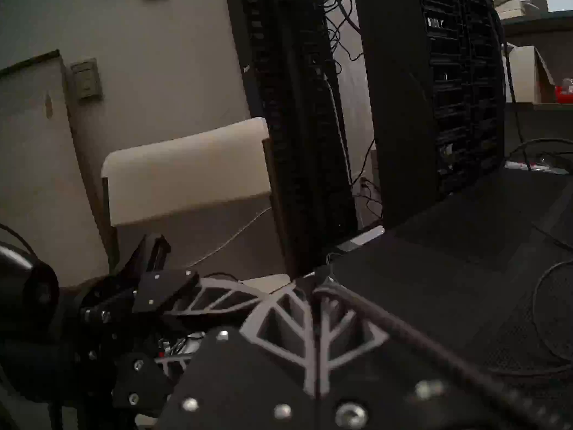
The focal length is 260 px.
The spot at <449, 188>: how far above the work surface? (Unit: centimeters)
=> Around 0.0 cm
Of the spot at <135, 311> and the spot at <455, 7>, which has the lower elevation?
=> The spot at <135, 311>
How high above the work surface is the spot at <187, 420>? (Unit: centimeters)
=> Around 11.6 cm
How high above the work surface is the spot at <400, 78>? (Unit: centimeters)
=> Around 20.4 cm
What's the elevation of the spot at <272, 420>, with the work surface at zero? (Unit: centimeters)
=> Around 11.2 cm
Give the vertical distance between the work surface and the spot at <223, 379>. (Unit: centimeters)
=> Around 11.5 cm
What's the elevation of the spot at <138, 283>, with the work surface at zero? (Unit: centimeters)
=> Around 10.0 cm
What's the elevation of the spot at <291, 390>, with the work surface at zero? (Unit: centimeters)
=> Around 11.2 cm
